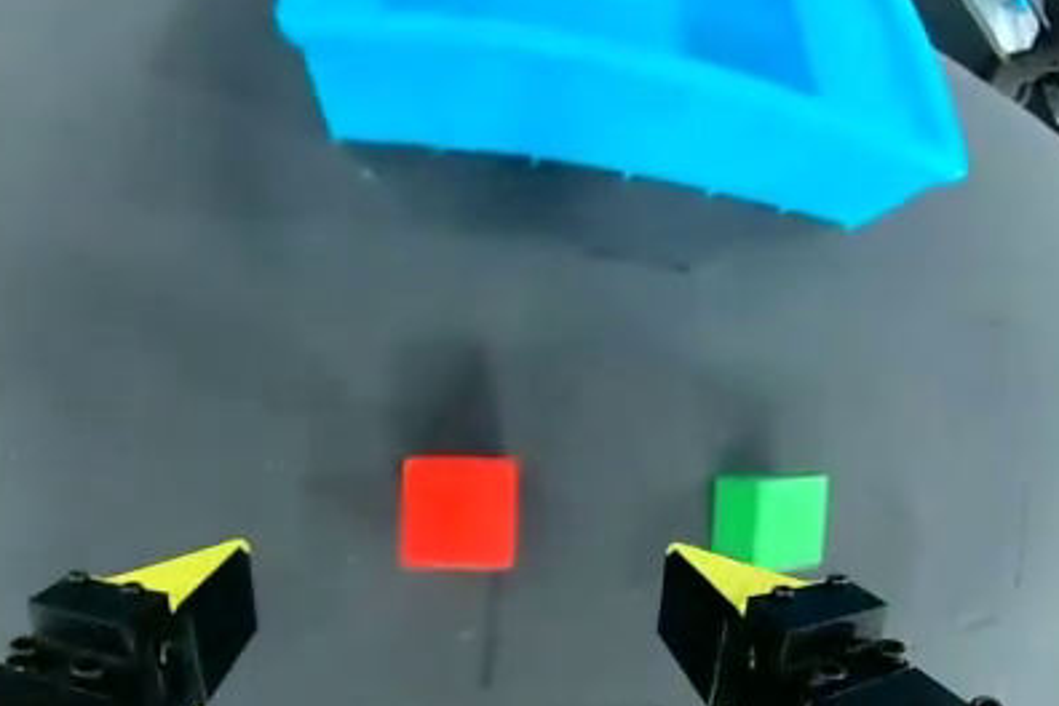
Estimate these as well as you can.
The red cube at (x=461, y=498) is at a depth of 15 cm.
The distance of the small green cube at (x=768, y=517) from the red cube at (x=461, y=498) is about 10 cm.
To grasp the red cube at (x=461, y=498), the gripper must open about 3 cm.
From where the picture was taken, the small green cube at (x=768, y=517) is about 15 cm away.
